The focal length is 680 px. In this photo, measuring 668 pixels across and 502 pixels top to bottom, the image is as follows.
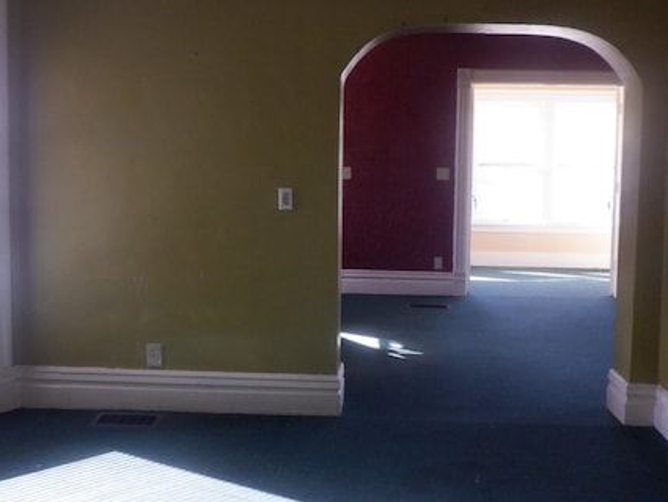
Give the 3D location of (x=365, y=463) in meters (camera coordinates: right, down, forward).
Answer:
(0.14, 0.94, 3.07)

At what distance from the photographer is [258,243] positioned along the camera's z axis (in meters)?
3.49

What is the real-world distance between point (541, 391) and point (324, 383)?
1.32 meters

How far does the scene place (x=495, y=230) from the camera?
28.7 feet

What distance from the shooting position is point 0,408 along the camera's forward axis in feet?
11.9

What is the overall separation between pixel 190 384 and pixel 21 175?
1.39m

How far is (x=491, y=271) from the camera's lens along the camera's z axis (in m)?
8.32

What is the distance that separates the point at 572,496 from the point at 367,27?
90.8 inches

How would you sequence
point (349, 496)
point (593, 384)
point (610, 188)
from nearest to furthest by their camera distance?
point (349, 496) < point (593, 384) < point (610, 188)

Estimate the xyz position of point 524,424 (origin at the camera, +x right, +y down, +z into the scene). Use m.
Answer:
(0.97, 0.88, 3.50)

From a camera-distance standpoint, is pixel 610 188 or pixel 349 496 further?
pixel 610 188

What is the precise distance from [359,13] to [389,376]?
2163 millimetres

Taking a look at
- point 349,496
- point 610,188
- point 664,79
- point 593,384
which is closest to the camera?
point 349,496

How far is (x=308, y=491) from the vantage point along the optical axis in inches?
111

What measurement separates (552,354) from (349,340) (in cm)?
144

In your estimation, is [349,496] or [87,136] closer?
[349,496]

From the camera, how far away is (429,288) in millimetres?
6777

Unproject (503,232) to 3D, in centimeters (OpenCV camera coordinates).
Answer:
(219, -25, 873)

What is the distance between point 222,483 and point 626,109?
2716mm

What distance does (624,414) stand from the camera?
3.48 meters

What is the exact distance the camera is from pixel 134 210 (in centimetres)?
352

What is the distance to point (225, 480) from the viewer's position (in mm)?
2893

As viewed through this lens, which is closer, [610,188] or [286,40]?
[286,40]
